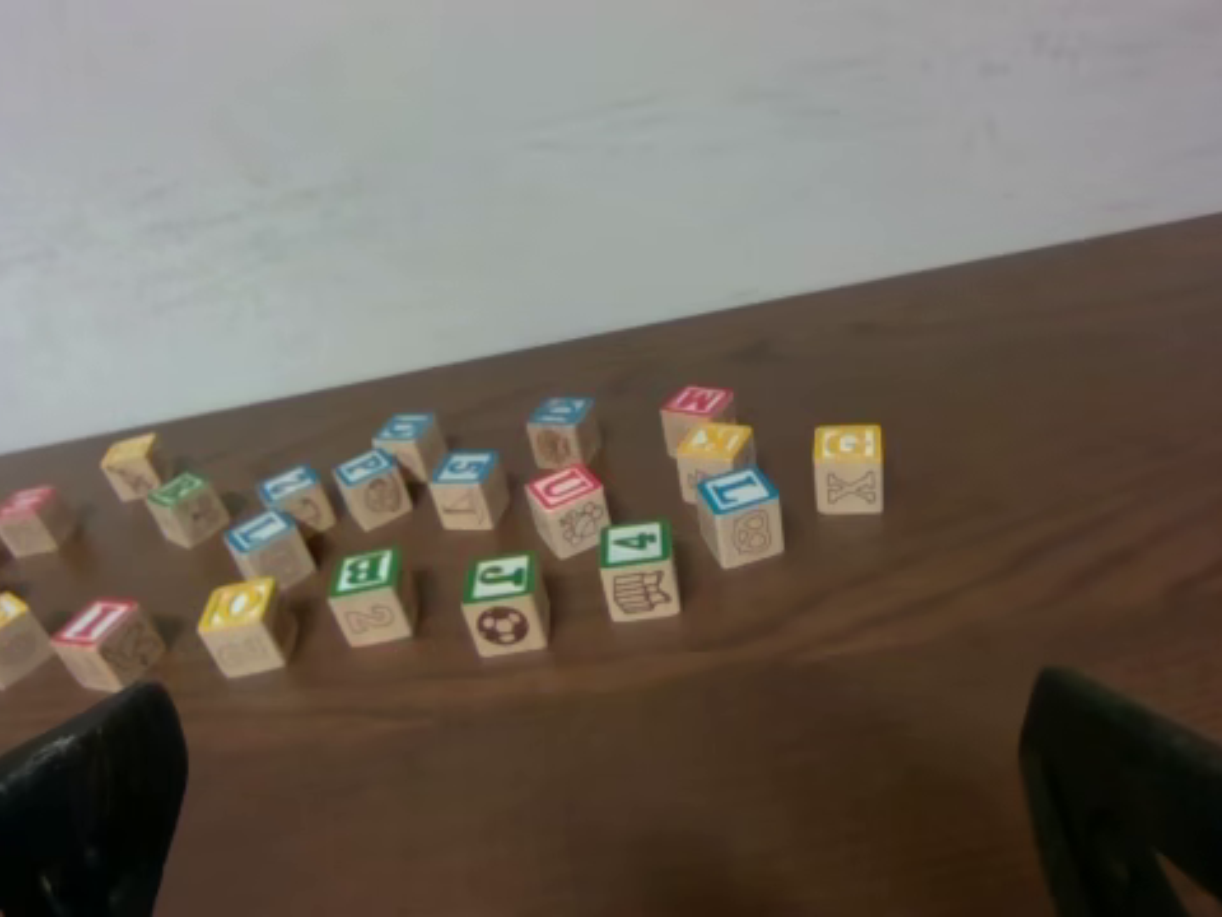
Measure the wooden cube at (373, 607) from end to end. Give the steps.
Physical span ≈ 4.1 cm
Opposite edges: (363, 553), (381, 643)
Span in pixels = √((381 − 363)² + (643 − 553)²) = 92 px
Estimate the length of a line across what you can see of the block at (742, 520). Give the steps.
Physical span ≈ 4.0 cm
Opposite edges: (729, 475), (754, 561)
Span in pixels = √((754 − 729)² + (561 − 475)²) = 90 px
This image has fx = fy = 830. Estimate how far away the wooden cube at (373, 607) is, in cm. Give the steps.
Distance = focal length × physical span ÷ span in pixels = 830 × 4.1 ÷ 92 = 37.0 cm
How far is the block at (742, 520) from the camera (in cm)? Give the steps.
Distance = focal length × physical span ÷ span in pixels = 830 × 4.0 ÷ 90 = 36.9 cm
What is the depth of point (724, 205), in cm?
57.8
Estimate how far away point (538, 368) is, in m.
0.595
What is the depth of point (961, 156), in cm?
56.7
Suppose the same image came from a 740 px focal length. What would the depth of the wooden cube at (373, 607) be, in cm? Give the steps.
Distance = focal length × physical span ÷ span in pixels = 740 × 4.1 ÷ 92 = 33.0 cm
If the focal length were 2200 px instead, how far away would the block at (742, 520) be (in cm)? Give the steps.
Distance = focal length × physical span ÷ span in pixels = 2200 × 4.0 ÷ 90 = 97.8 cm
